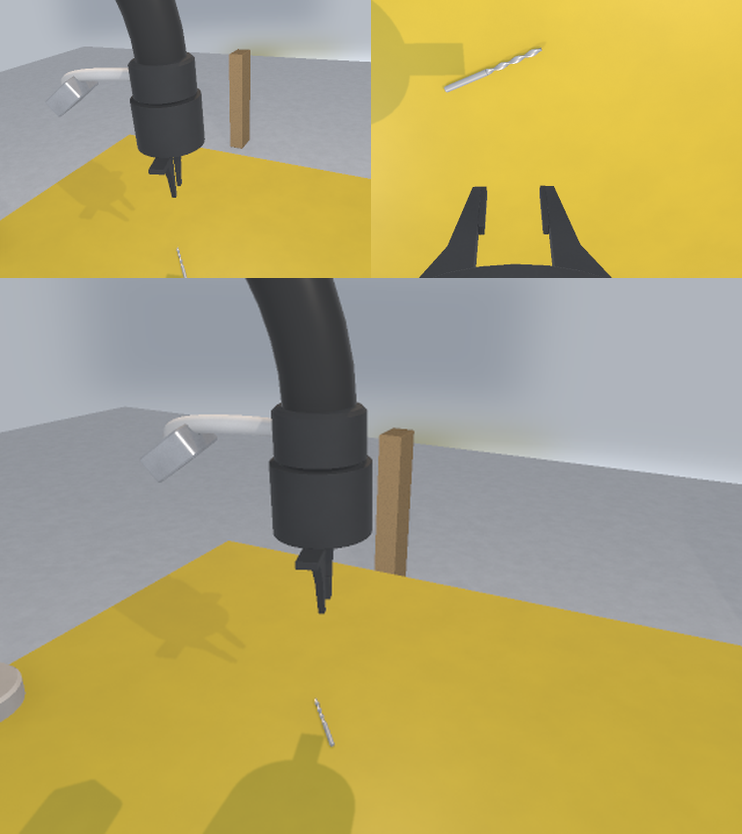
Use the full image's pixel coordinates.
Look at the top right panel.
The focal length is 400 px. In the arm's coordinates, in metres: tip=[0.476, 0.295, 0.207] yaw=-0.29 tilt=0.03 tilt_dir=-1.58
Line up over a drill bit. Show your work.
Drill bit: at (490, 71)
Where the gripper would land: (510, 66)
Offset right in the image: about -0.012 m
Offset up in the image: about -0.002 m
Image right, in the arm's axes = (cos(yaw), sin(yaw)) = (cos(-0.29), sin(-0.29)) = (0.958, -0.286)
Image up, in the arm's axes = (-sin(yaw), cos(yaw)) = (0.286, 0.958)
Move = offset right * image right + offset up * image up = -0.012 * (0.958, -0.286) + (-0.002) * (0.286, 0.958) = (-0.012, 0.002) m
Target = tip + move = (0.476, 0.295) + (-0.012, 0.002) = (0.464, 0.297) m
Length of the move = sqrt((-0.012)^2 + 0.002^2) = 0.012 m
Lined up to begin with (within 0.02 m)? 0.012 < 0.02, so yes
